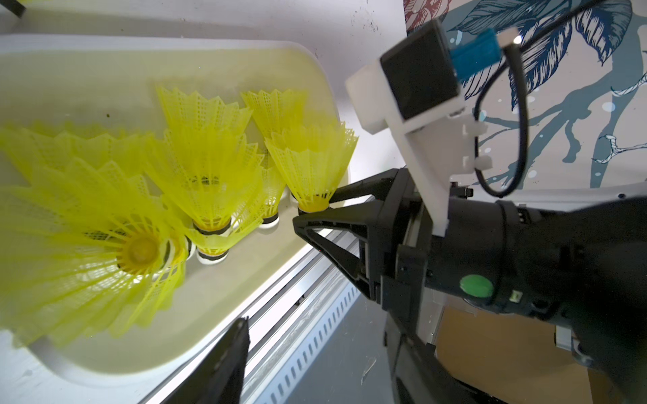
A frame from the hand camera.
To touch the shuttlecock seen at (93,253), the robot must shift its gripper 5 inches left, 0 inches up and 1 inch forward.
